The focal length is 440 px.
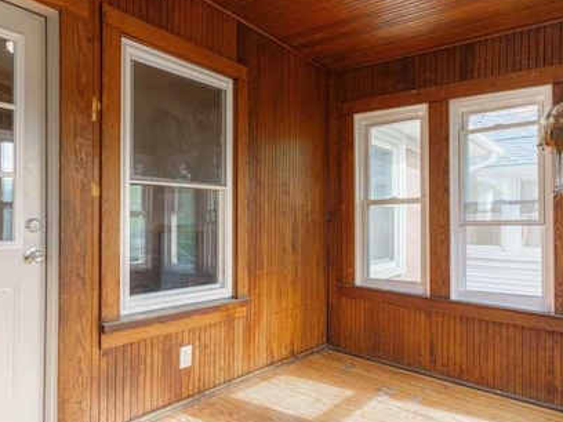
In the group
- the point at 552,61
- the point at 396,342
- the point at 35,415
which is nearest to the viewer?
the point at 35,415

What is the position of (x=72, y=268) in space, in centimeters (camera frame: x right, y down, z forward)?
(-101, 28, 211)

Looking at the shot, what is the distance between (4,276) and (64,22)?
1.22 meters

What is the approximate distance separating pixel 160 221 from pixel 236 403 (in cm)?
125

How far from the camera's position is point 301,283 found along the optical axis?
12.1ft

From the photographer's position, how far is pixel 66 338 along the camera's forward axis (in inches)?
81.6

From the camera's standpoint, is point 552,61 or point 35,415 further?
point 552,61

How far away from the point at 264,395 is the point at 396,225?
176 centimetres

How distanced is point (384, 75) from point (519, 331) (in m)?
2.22

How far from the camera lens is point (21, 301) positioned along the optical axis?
201cm

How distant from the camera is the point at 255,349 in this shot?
10.6ft

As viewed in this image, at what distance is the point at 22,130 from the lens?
2025 mm

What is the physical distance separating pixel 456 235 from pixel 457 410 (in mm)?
1242

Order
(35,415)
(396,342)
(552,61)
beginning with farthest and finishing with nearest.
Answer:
(396,342) → (552,61) → (35,415)

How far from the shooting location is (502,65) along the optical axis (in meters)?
3.13

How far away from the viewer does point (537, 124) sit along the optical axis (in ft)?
9.89

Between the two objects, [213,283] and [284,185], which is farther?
[284,185]

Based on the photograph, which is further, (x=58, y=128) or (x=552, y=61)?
(x=552, y=61)

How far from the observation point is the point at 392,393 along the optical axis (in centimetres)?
296

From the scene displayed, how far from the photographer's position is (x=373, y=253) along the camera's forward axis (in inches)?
151

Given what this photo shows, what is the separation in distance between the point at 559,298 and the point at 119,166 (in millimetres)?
2841

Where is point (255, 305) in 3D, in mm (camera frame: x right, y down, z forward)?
(-190, 704, 3222)

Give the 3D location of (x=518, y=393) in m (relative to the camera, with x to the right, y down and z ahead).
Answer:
(1.62, 1.26, 2.96)
